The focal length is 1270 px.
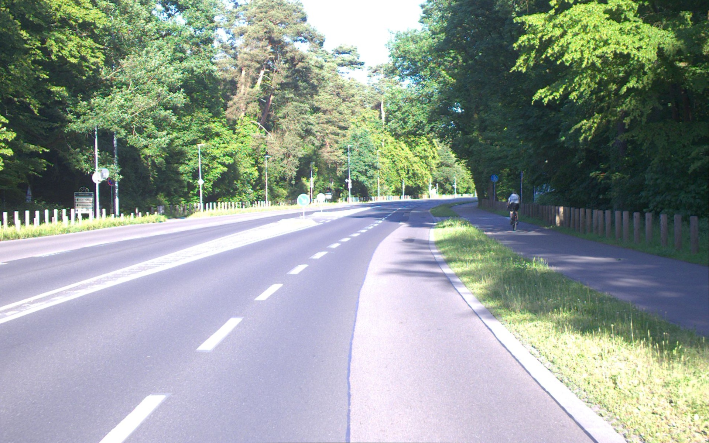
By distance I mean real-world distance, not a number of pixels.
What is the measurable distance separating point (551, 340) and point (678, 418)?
447 centimetres

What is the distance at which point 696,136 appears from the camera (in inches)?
1455

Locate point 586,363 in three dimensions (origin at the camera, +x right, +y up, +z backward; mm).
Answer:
(2076, -1292, -11219)

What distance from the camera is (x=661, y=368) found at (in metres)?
10.6

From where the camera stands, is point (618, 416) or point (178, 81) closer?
point (618, 416)

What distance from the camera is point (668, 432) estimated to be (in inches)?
316

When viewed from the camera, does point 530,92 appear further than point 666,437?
Yes

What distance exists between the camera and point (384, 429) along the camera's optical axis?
8.03 meters

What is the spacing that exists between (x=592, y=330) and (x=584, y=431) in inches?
206

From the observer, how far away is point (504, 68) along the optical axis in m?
57.0

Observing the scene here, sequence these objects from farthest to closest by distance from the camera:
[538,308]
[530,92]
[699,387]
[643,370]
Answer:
[530,92]
[538,308]
[643,370]
[699,387]

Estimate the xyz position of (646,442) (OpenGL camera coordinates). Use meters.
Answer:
(1.82, -1.38, -7.82)

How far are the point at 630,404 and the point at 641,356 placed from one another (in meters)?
2.42

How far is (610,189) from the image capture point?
5494 centimetres

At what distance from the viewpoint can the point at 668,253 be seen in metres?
28.5

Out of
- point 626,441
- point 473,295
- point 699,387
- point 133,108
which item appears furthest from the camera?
point 133,108

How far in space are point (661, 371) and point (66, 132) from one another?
2525 inches

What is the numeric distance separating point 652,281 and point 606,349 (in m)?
8.82

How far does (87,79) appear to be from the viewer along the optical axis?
6933 cm

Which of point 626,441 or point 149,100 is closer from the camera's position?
point 626,441

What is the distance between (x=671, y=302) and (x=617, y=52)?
18799 mm

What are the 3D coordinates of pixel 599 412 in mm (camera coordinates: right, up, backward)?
(1741, -1372, -8918)

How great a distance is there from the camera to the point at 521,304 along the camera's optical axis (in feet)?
55.3
